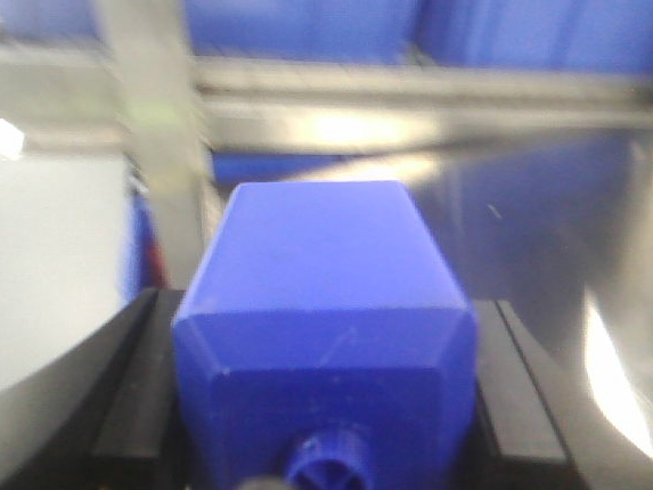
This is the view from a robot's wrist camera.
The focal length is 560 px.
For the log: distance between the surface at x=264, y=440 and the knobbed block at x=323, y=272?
25 millimetres.
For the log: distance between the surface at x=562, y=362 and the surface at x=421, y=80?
353 millimetres.
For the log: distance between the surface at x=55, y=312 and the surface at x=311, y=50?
1020 millimetres.
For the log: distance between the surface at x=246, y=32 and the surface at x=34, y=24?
204 millimetres.
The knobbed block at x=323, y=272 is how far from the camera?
86 millimetres.
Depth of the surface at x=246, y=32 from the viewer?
591 millimetres.
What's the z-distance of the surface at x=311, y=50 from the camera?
629 millimetres.
